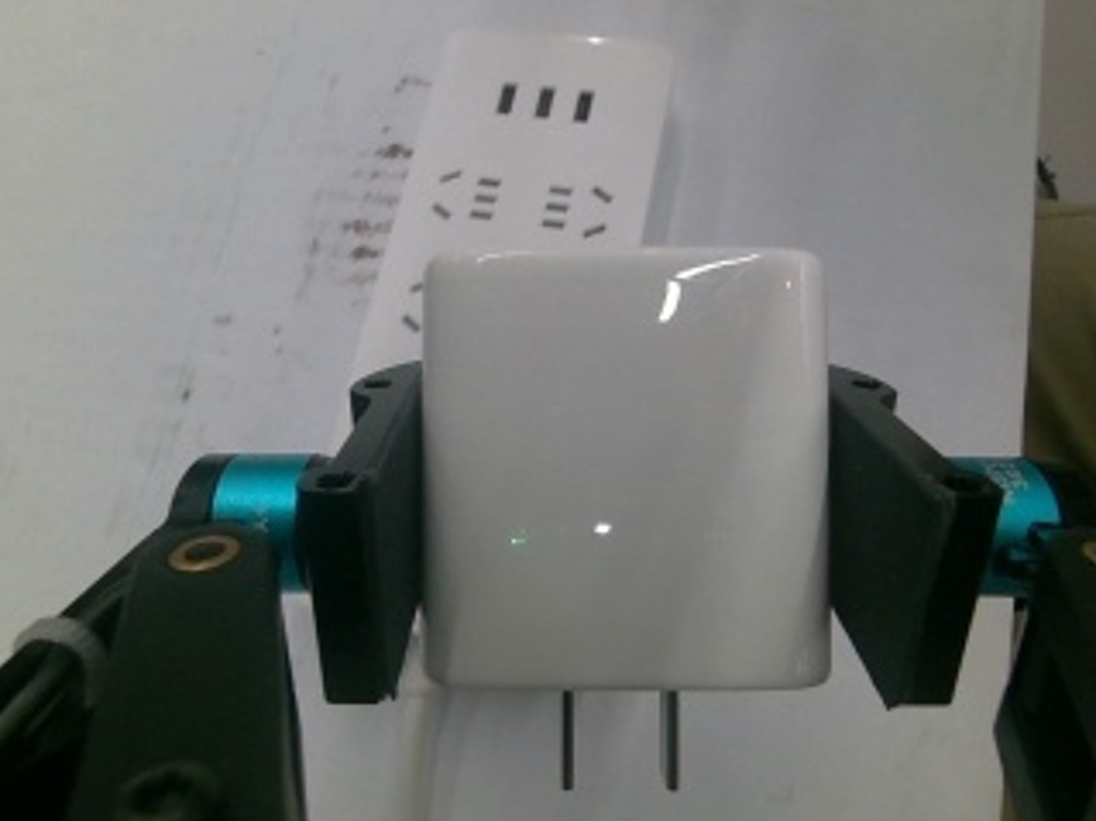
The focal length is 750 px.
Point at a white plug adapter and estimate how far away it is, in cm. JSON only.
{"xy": [630, 393], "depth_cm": 8.6}
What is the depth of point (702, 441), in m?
0.086
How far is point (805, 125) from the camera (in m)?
0.281
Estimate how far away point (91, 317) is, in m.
0.297
